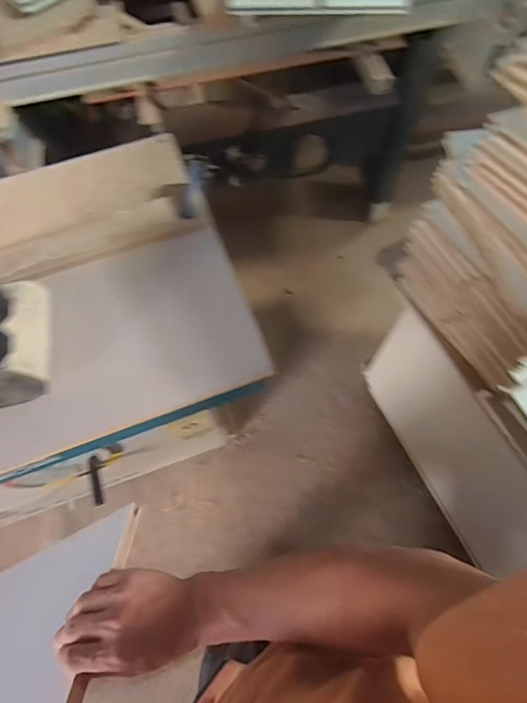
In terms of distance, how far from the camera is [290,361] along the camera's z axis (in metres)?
1.51

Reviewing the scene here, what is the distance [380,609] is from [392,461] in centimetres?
114.4

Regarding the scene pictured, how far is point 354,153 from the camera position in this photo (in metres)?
1.75

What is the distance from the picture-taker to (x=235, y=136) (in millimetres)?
1359

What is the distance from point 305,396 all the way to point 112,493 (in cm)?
76.9

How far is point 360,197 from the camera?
188.0cm

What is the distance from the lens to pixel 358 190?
6.106ft

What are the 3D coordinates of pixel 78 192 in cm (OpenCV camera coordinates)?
(-42.7, -36.7, 89.6)

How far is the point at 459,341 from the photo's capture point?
91.1cm

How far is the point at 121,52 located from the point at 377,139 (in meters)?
1.09

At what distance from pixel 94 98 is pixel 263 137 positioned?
584 mm

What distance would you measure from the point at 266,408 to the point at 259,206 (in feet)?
2.59

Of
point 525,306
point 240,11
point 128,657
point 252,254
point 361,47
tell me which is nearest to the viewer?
point 128,657

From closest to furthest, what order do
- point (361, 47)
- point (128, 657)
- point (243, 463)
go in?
point (128, 657)
point (361, 47)
point (243, 463)

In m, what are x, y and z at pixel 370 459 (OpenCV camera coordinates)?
(0.368, 0.373, 1.433)

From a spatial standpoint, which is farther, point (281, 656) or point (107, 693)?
point (107, 693)

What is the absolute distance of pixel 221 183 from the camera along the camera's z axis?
1.46 metres

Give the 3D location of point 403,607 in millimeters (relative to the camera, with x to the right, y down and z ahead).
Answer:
(110, 200, 330)

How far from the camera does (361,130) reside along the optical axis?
1.65 m

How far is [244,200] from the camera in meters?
1.54

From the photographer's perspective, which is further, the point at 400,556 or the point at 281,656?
the point at 281,656

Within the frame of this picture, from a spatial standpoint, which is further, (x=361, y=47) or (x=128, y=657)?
(x=361, y=47)

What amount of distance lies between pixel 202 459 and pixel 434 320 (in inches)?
37.51
